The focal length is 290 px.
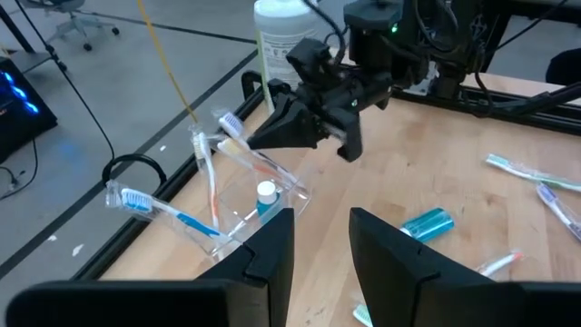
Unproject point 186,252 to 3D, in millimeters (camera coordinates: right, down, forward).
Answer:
(-148, 120, 407)

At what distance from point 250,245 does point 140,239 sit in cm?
41.8

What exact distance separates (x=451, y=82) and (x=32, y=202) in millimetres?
2005

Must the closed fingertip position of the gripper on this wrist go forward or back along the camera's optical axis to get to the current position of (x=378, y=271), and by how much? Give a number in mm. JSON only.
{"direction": "back", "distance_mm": 31}

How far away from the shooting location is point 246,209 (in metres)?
0.454

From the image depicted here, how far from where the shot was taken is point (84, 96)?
226.7cm

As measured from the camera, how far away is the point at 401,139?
0.544 meters

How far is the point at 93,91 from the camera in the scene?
2314 millimetres

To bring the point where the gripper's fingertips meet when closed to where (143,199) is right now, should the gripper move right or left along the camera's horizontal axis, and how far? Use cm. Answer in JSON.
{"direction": "left", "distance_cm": 15.5}

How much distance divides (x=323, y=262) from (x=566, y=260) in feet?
1.019

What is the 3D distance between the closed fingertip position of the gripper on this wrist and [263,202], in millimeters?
261

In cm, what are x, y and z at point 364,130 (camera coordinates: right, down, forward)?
(13.8, -7.0, 56.8)

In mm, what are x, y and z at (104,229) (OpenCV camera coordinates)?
(-916, 307, 1422)

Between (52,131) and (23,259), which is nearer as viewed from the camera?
(23,259)

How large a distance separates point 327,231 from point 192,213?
0.207 metres

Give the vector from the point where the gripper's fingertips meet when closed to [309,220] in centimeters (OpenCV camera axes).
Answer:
(1.4, 6.1, 32.7)

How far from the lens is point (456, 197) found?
44.9cm

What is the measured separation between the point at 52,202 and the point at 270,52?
1685 millimetres

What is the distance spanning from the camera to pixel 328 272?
0.379 m

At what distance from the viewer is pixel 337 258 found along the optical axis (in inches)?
15.42

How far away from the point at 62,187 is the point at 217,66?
4.707ft

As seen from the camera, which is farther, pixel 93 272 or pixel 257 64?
pixel 257 64

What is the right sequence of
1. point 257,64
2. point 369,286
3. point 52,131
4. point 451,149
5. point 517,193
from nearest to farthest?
point 369,286
point 517,193
point 451,149
point 52,131
point 257,64

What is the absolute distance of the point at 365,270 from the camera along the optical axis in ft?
0.290

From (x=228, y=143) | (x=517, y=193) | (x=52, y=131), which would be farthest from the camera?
(x=52, y=131)

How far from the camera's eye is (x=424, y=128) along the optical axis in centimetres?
56.3

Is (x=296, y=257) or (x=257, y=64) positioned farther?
(x=257, y=64)
